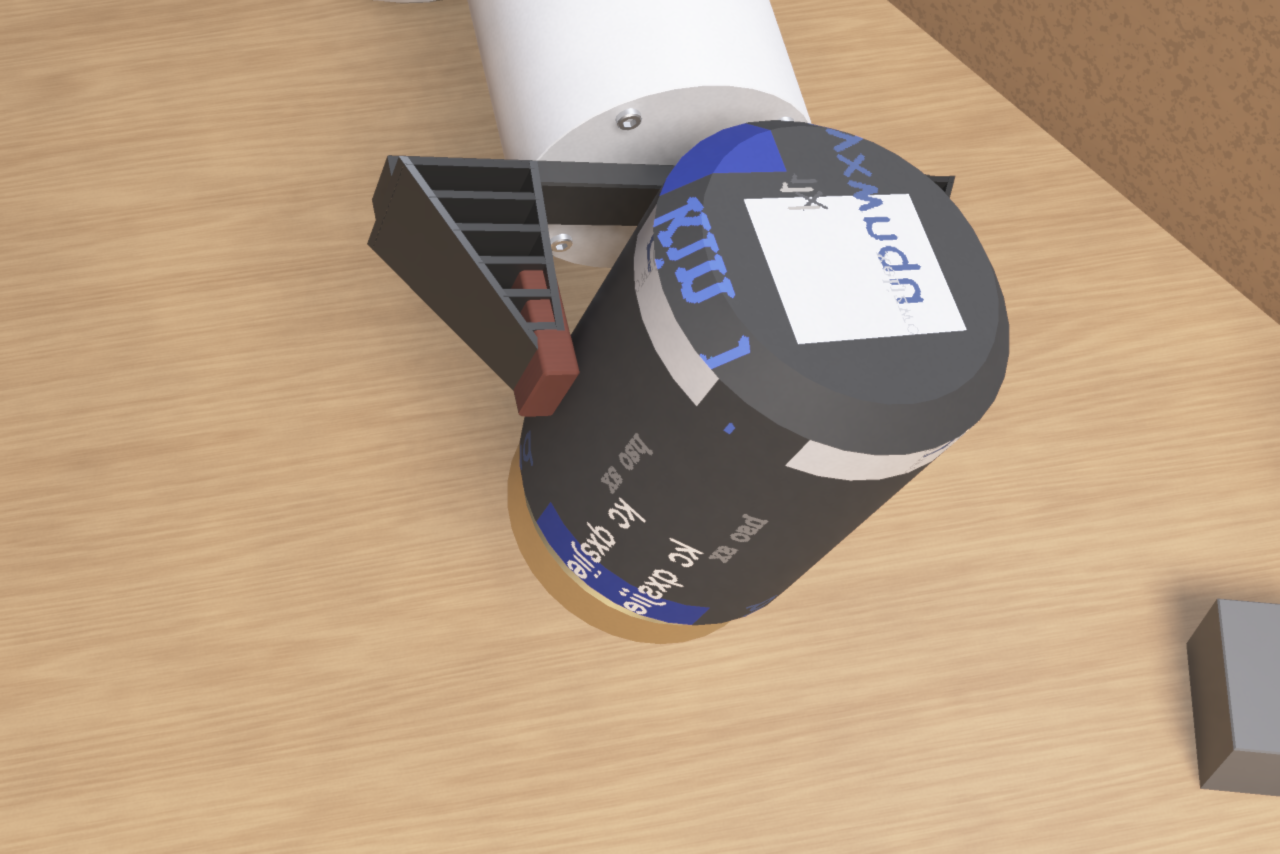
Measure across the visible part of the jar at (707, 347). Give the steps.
Actual size ≈ 6.4 cm
Opposite edges: (622, 250), (861, 523)
Apparent size = √((861 - 622)² + (523 - 250)²) = 363 px
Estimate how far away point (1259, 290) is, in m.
0.522
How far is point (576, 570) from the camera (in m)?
0.295
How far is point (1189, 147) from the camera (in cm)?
51.4
